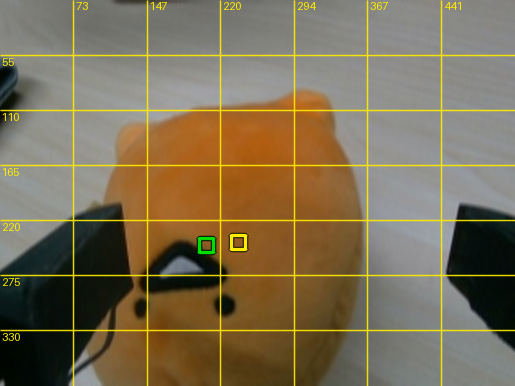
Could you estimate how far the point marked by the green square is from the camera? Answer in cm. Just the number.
10.7
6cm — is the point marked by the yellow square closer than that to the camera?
nope
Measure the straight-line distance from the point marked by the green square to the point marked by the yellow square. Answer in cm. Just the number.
1.3
